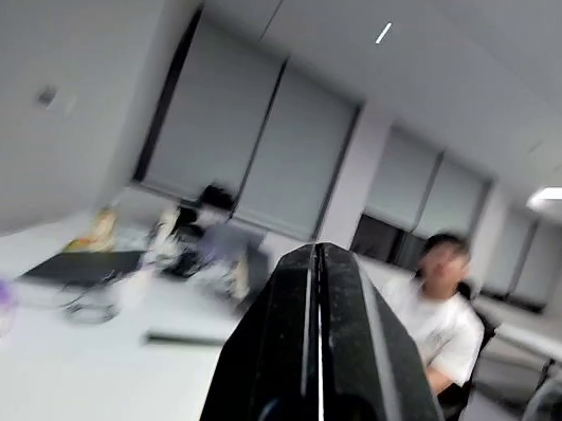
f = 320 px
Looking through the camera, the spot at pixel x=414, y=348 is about 5.8 centimeters away.
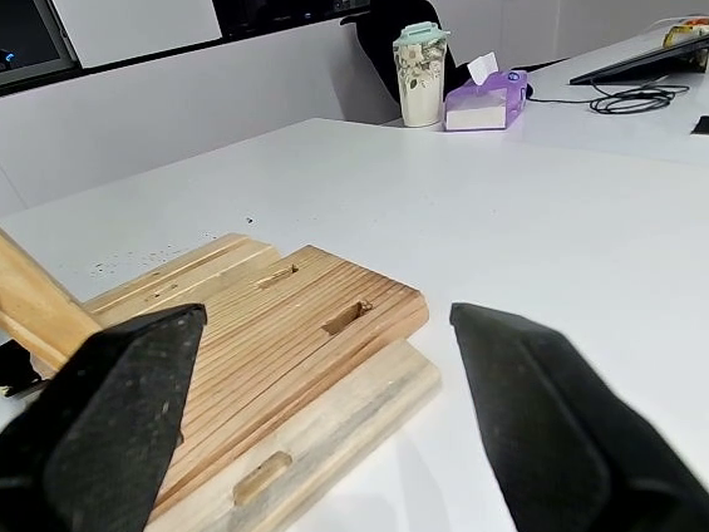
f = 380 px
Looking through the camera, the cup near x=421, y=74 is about 67.6 centimeters away.
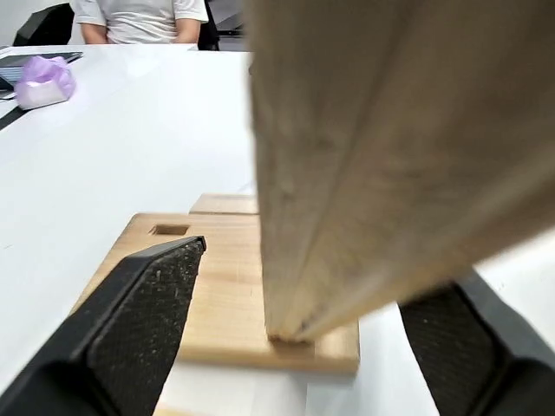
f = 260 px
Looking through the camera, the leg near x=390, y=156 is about 5.1 centimeters away.
